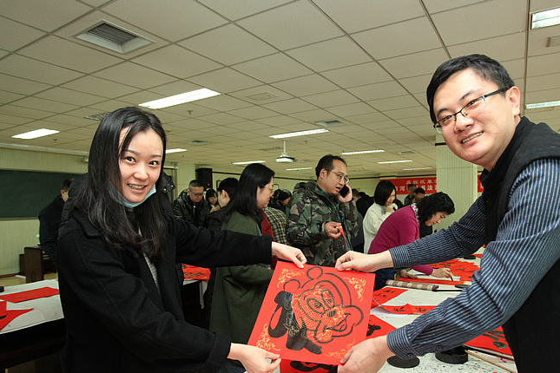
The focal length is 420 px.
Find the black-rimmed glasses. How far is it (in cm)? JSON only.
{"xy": [465, 110], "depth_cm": 89.2}
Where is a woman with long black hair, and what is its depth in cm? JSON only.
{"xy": [138, 290], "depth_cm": 93.7}
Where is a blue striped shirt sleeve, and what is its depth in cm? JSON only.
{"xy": [505, 258], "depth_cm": 76.4}
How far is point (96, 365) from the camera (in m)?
0.99
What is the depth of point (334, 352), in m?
1.02
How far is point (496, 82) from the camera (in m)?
0.89
